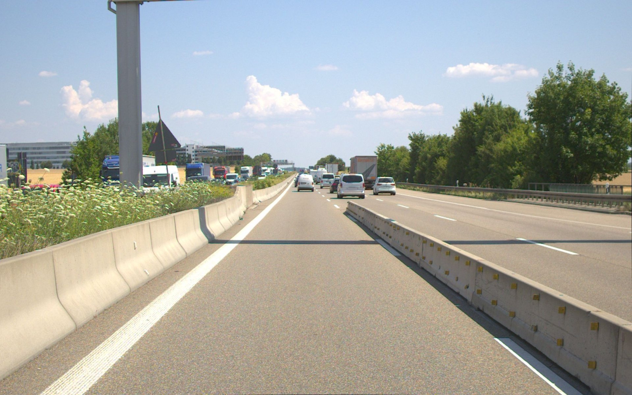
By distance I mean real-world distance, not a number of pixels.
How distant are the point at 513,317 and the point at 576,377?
2.76m

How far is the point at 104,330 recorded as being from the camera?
437 inches

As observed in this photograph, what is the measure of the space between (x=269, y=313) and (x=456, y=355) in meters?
3.41

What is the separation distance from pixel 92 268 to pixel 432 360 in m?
4.50

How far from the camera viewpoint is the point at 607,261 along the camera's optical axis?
68.1ft

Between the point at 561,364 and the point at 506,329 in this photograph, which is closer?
the point at 561,364

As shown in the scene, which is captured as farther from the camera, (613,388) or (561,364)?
(561,364)

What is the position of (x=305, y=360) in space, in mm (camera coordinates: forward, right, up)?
(9479, -72, -1395)

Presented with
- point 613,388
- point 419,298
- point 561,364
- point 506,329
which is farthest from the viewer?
point 419,298

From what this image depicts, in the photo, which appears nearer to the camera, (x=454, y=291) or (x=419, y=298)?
(x=419, y=298)

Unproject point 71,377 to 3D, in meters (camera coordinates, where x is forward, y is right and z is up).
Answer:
(8.70, -1.87, -1.41)

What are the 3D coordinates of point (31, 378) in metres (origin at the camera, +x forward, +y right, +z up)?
(8.55, -2.14, -1.39)

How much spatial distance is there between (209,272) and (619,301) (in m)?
6.79

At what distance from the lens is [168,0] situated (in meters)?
26.6

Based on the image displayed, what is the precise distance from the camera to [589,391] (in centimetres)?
820

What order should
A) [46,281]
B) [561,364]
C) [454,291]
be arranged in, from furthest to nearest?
[454,291] > [46,281] > [561,364]

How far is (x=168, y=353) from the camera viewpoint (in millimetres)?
9815

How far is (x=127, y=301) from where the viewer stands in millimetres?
13433

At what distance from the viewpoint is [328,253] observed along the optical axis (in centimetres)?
2296

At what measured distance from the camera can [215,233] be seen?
2640 centimetres

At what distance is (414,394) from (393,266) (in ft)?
38.0

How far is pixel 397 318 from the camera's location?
12.4m

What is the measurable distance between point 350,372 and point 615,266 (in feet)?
39.7
